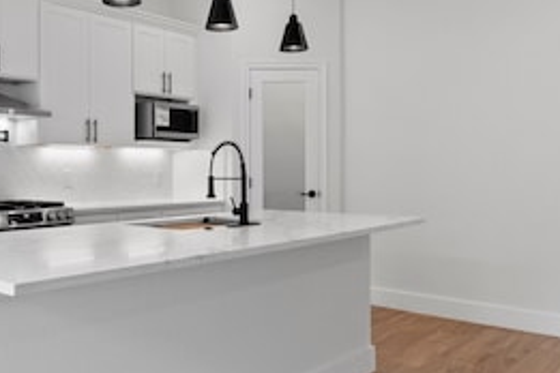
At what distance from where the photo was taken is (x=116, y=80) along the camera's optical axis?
498cm

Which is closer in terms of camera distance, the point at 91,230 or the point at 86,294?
the point at 86,294

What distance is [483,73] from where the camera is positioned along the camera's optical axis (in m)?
5.08

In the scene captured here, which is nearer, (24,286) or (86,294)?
(24,286)

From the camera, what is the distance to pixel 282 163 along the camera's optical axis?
5.69 m

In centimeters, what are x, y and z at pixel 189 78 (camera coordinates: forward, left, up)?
(572, 85, 99)

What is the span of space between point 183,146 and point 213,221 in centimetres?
259

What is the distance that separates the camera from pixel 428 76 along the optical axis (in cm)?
532

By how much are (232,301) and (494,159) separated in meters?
3.04

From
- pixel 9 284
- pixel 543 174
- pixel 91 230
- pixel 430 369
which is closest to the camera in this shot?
pixel 9 284

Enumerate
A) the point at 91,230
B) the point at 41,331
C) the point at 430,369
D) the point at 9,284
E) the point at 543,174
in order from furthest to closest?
1. the point at 543,174
2. the point at 430,369
3. the point at 91,230
4. the point at 41,331
5. the point at 9,284

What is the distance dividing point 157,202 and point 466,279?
253 centimetres

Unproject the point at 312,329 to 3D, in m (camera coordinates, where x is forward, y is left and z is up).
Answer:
(3.25, -0.14, -0.72)

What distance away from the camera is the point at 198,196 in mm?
6088

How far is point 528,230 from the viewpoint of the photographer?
493 cm

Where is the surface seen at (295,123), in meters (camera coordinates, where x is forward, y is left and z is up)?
(5.71, -0.10, 0.56)

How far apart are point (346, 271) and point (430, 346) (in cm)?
124

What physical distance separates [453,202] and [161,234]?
3192mm

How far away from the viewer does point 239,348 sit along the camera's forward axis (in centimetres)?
274

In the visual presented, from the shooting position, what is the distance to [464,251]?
5.18 meters

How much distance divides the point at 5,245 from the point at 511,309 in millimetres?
3918

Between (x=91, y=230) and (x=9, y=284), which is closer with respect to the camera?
(x=9, y=284)

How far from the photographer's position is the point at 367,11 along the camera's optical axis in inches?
220
